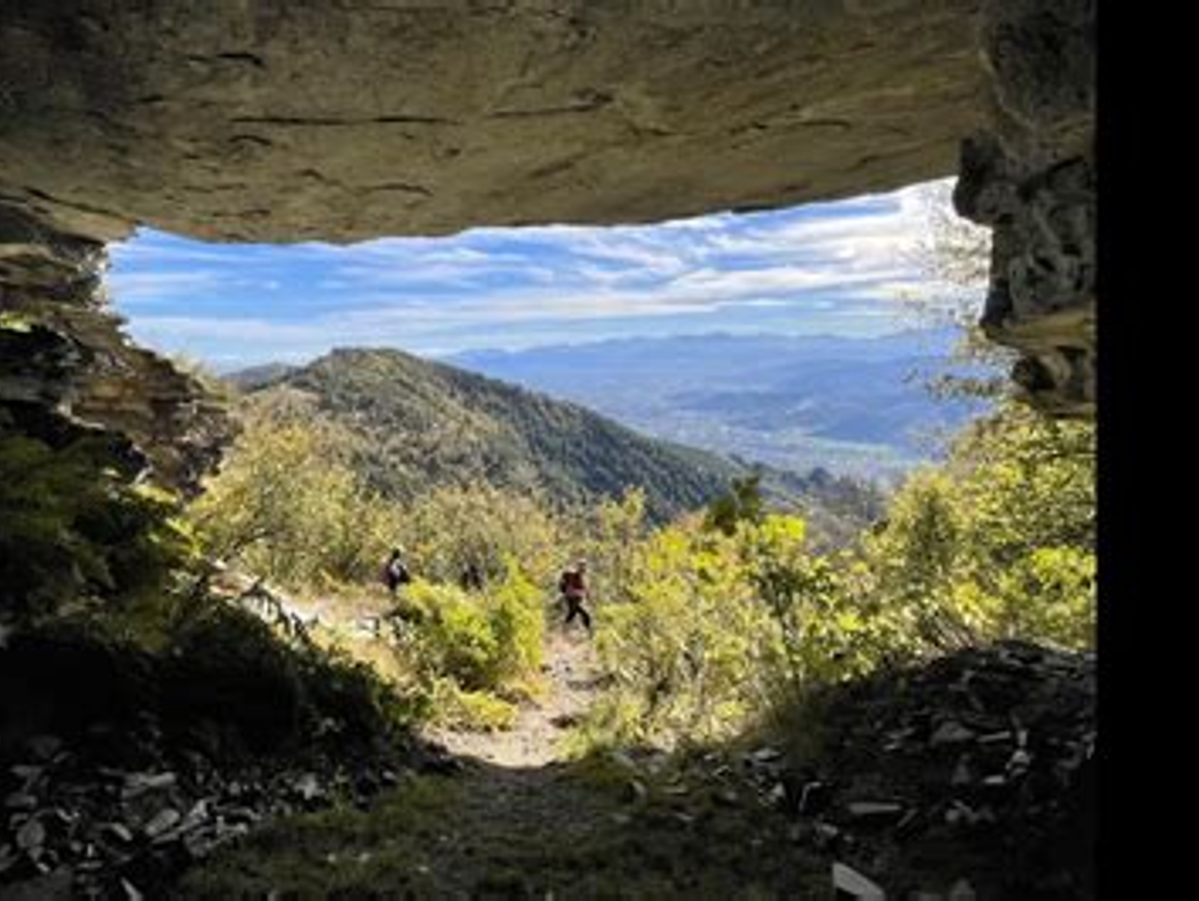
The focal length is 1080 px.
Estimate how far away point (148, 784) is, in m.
6.299
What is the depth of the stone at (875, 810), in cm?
606.2
